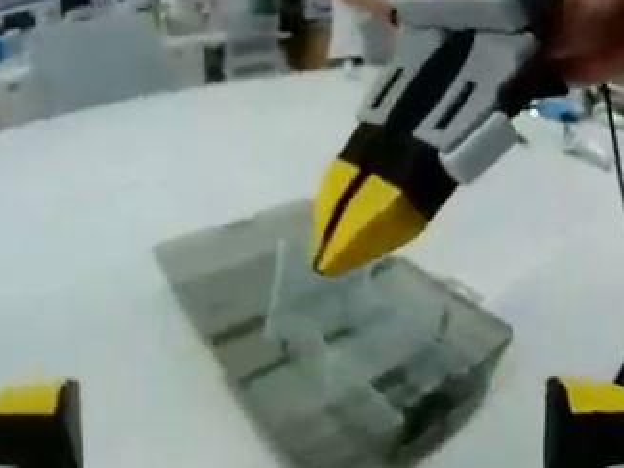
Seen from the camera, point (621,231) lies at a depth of 43.0 cm.
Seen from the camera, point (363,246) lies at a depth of 16.2 cm.
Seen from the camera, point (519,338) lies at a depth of 29.6 cm.
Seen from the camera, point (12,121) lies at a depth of 196.7 cm.
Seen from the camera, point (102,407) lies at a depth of 23.7 cm.
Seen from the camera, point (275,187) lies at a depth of 53.1 cm.
